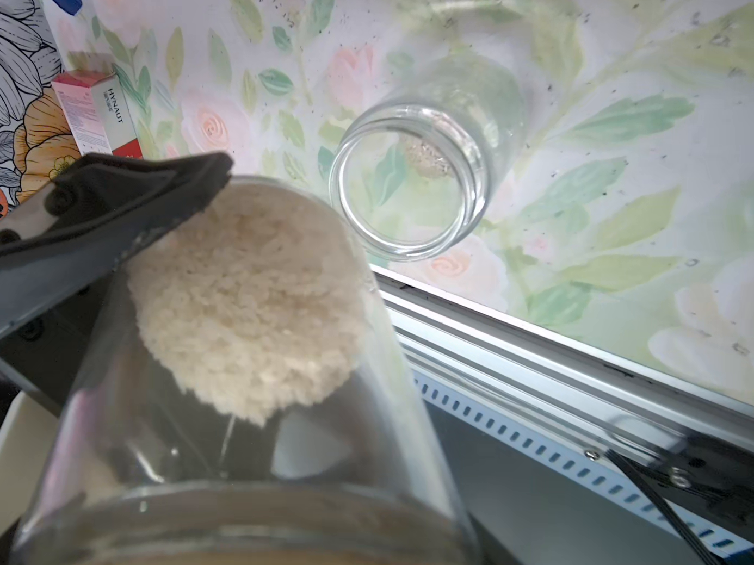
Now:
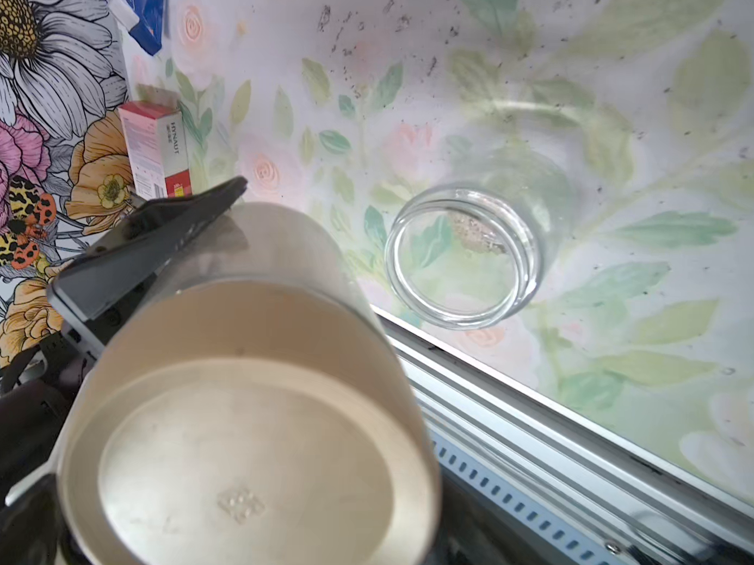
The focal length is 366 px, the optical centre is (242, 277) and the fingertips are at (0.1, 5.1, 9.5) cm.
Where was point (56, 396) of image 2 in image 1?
out of view
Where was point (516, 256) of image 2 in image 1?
[460, 174]
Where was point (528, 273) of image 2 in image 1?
[475, 191]
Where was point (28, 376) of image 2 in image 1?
out of view
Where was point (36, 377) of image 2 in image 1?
out of view
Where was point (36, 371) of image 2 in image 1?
out of view
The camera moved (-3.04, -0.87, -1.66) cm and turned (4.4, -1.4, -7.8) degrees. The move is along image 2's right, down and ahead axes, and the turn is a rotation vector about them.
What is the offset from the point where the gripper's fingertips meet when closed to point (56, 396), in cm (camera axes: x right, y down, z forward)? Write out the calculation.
Match in image 1: out of view, so can't triangulate
Depth: about 21.0 cm
Right of the camera: about -10.7 cm
Down from the camera: about 6.4 cm
Offset = (right, down, depth) - fingertips = (-10.7, 6.4, 21.0) - (0.1, 5.1, 9.5) = (-10.8, 1.3, 11.5) cm
If I closed now, would that point be between the fingertips? no
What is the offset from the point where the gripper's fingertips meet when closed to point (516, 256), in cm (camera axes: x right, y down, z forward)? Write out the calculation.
Match in image 1: (460, 174)
Lens distortion: small
Without the rotation = (460, 174) rotated by (-4.4, 1.4, 7.8) degrees = (479, 233)
Parallax in x = 479 - 516 = -37 px
Pixels from centre = 479 - 242 = 237 px
Depth = (focal length * move right - pixels from centre * move ahead) / parallax = (366 * (-3.04) - 237 * (-1.66)) / (-37) = (-1112.64 - (-393.42)) / (-37) = -719.22 / (-37) = 19.4 cm
Right of the camera = (x - centre x) * depth / focal length = (516 - 242) * 19.4 / 366 = 14.5 cm
Down from the camera = (y - centre y) * depth / focal length = (256 - 277) * 19.4 / 366 = -1.1 cm
Offset = (right, down, depth) - fingertips = (14.5, -1.1, 19.4) - (0.1, 5.1, 9.5) = (14.4, -6.2, 9.9) cm
If I closed now, would that point be between the fingertips? no
